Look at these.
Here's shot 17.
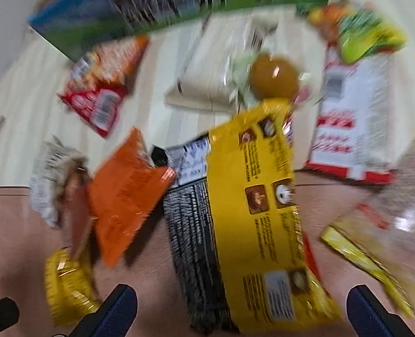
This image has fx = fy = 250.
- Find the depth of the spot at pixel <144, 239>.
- about 0.229 metres
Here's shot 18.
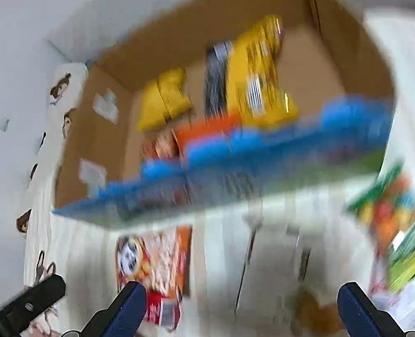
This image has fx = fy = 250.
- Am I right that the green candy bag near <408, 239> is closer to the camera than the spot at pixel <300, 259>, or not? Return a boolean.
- true
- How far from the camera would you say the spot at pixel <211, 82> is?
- about 0.312 metres
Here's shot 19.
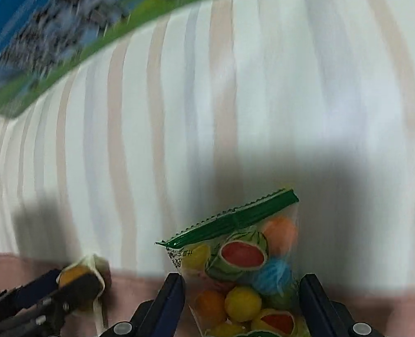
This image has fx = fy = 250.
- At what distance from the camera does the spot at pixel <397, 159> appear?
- about 0.085 metres
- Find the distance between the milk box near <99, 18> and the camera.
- about 0.137 metres
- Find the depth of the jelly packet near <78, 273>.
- about 0.148 metres
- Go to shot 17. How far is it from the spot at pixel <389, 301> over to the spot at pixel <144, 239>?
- about 0.223 metres
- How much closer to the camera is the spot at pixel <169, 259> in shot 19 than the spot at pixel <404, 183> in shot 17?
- 0.026 metres
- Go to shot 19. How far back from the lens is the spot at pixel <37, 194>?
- about 0.191 metres
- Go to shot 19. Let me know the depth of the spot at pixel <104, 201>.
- about 0.153 metres
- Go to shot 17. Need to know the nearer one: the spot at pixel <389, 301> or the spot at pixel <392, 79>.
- the spot at pixel <389, 301>
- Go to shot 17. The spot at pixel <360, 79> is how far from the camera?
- about 0.199 metres
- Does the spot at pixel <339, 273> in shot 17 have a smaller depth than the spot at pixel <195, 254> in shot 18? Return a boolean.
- true
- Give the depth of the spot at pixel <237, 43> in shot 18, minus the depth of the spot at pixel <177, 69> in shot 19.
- 0.176 metres
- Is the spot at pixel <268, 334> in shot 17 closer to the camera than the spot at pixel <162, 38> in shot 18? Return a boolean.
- true
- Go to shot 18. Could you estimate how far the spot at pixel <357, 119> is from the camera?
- about 0.125 metres
